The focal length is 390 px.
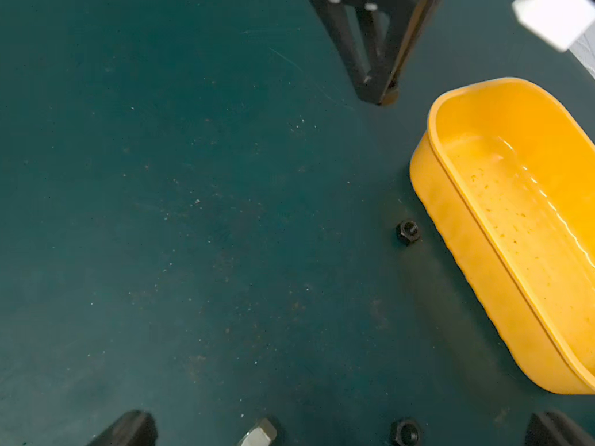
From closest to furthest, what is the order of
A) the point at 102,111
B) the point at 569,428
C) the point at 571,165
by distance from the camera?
the point at 569,428, the point at 102,111, the point at 571,165

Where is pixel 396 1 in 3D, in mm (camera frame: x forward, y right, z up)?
(179, 48, 99)

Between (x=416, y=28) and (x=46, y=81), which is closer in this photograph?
(x=416, y=28)

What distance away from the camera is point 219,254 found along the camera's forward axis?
0.941 feet

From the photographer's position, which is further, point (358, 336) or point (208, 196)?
point (208, 196)

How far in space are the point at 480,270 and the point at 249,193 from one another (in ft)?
0.631

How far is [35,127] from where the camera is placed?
0.980ft

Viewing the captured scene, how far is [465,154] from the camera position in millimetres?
380

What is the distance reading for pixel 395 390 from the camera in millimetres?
270

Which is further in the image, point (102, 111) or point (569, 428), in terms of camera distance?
point (102, 111)

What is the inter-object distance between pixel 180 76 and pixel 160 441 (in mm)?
267

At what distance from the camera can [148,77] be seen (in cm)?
34.2

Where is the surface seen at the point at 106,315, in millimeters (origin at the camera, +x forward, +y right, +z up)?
(253, -117, -53)

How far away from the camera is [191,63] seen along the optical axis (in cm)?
36.1

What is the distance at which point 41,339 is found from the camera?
0.787 feet

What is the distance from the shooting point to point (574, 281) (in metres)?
0.347

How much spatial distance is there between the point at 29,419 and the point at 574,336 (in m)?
0.399

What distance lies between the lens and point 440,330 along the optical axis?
0.982 ft

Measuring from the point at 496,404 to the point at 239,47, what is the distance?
370 millimetres

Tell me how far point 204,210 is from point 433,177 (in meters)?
0.186

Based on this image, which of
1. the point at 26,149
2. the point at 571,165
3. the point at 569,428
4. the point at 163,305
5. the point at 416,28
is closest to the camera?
the point at 569,428

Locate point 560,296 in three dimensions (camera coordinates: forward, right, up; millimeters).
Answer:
(337, 244, -63)

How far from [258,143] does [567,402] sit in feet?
1.063
